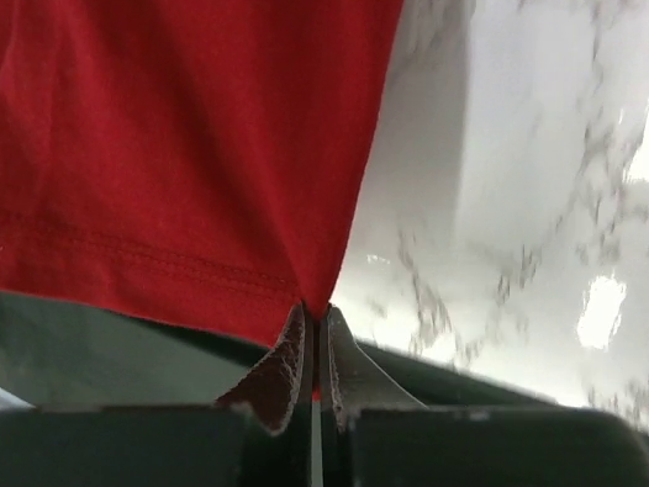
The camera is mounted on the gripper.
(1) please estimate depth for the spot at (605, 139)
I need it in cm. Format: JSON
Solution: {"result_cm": 13.8}
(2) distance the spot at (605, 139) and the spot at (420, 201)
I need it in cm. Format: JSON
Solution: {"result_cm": 5.9}
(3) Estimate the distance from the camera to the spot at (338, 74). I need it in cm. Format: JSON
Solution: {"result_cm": 14.9}
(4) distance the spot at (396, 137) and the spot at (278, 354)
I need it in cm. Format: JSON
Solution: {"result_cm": 9.3}
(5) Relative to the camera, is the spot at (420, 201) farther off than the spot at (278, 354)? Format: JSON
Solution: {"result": true}
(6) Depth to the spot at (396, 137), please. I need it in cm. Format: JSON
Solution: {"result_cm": 16.5}
